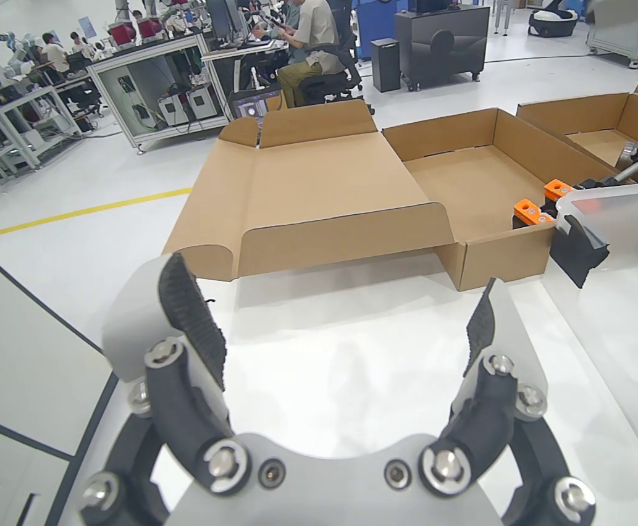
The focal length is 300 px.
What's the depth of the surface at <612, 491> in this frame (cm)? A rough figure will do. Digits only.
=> 17
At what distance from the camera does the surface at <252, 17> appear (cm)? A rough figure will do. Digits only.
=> 312
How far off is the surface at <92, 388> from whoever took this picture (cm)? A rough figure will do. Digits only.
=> 109
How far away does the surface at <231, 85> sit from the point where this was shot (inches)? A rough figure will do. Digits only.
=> 109
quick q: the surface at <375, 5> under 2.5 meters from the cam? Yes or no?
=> no
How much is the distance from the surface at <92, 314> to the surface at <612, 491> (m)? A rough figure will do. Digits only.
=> 1.93
